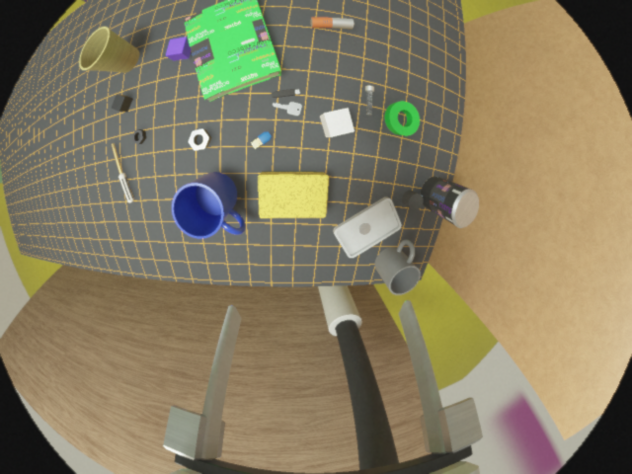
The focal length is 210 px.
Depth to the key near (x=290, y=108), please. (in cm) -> About 29.1 centimetres
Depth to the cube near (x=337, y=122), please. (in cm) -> About 28.1 centimetres
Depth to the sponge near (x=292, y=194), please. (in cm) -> About 32.0 centimetres
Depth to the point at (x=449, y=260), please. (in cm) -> About 51.9 centimetres
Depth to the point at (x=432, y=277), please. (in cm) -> About 143.9 centimetres
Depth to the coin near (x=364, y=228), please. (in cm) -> About 40.6 centimetres
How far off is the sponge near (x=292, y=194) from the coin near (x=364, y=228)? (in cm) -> About 16.6 centimetres
